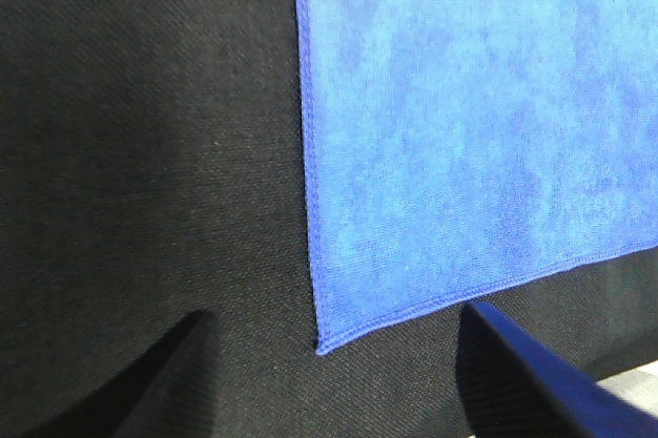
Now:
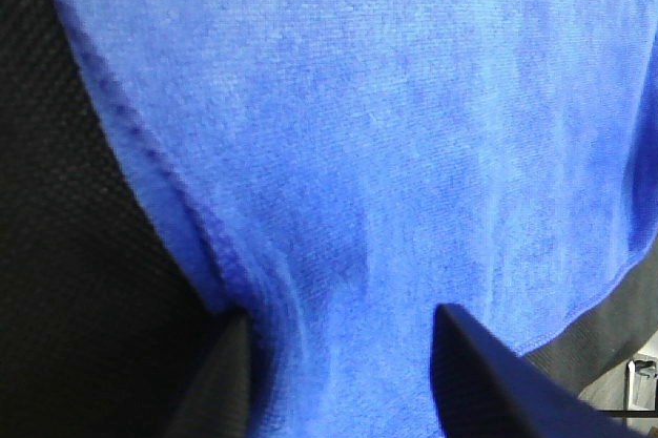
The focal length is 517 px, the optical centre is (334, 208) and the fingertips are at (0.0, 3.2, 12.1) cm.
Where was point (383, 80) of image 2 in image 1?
[470, 44]
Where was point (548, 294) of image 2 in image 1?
[601, 223]
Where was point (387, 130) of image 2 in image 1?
[471, 74]
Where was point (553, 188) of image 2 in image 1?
[606, 141]
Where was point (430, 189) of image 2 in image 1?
[500, 117]
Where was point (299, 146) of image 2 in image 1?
[417, 74]
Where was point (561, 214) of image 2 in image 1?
[617, 165]
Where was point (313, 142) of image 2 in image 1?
[426, 73]
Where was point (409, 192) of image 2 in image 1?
[486, 117]
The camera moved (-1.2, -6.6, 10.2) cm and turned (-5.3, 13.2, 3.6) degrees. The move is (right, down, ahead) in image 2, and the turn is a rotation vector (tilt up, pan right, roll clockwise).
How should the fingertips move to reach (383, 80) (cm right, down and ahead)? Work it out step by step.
In image 1: (470, 44)
Lens distortion: small
Without the rotation = (470, 44) rotated by (5.3, -13.2, -3.6) degrees = (338, -9)
Shift in y = -9 - 80 = -89 px
Pixels from centre = -9 - 208 = -217 px
Depth = (focal length * move down - pixels from centre * move ahead) / shift = (517 * (-6.6) - (-217) * 10.2) / (-89) = (-3412.2 - (-2213.4)) / (-89) = -1198.8 / (-89) = 13.5 cm
Right of the camera = (x - centre x) * depth / focal length = (383 - 334) * 13.5 / 517 = 1.3 cm
Down from the camera = (y - centre y) * depth / focal length = (80 - 208) * 13.5 / 517 = -3.3 cm
Offset = (right, down, depth) - fingertips = (1.3, -3.3, 13.5) - (0.0, 3.2, 12.1) = (1.3, -6.5, 1.4) cm
Would closing now pinch that exact spot? no
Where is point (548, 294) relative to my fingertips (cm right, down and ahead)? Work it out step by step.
In image 1: (601, 223)
Lens distortion: small
Without the rotation = (601, 223) rotated by (5.3, -13.2, -3.6) degrees = (463, 164)
Shift in y = 164 - 294 = -130 px
Pixels from centre = 164 - 208 = -44 px
Depth = (focal length * move down - pixels from centre * move ahead) / shift = (517 * (-6.6) - (-44) * 10.2) / (-130) = (-3412.2 - (-448.8)) / (-130) = -2963.4 / (-130) = 22.8 cm
Right of the camera = (x - centre x) * depth / focal length = (548 - 334) * 22.8 / 517 = 9.4 cm
Down from the camera = (y - centre y) * depth / focal length = (294 - 208) * 22.8 / 517 = 3.8 cm
Offset = (right, down, depth) - fingertips = (9.4, 3.8, 22.8) - (0.0, 3.2, 12.1) = (9.4, 0.6, 10.7) cm
Would closing now pinch that exact spot? no
